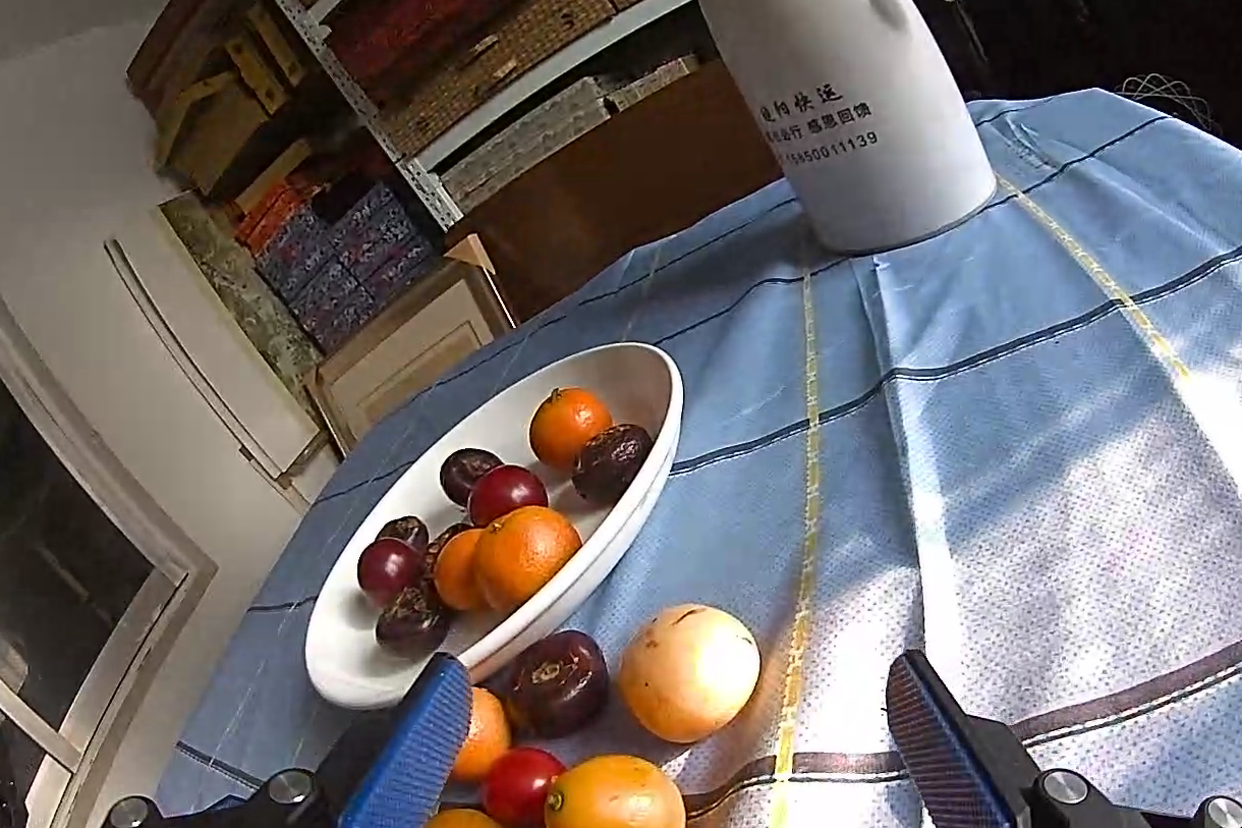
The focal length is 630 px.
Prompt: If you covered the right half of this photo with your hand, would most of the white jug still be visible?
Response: no

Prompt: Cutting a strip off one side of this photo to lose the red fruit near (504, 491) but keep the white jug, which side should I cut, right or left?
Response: left

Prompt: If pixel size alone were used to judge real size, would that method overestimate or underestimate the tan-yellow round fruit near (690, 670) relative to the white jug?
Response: overestimate

